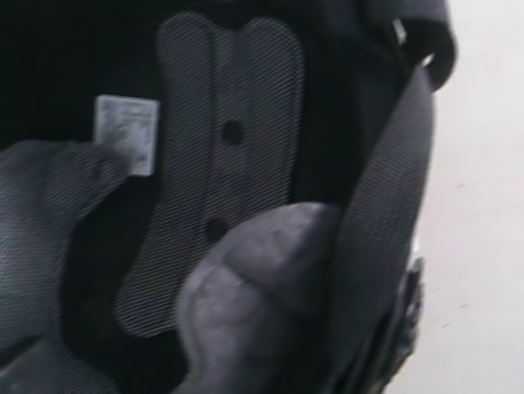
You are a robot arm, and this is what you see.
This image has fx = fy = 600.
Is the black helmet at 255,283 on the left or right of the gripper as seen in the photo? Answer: Left
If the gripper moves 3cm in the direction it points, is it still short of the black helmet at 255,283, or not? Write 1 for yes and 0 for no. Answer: 1
